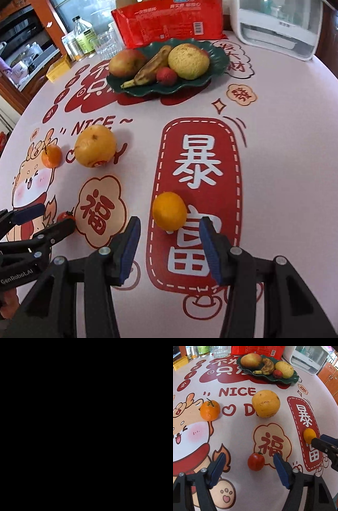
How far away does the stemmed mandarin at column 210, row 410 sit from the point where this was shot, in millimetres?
around 121 millimetres
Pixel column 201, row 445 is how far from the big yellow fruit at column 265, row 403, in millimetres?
around 134 millimetres
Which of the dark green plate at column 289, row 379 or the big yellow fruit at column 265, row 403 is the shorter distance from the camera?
the big yellow fruit
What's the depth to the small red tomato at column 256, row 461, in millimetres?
around 115 millimetres
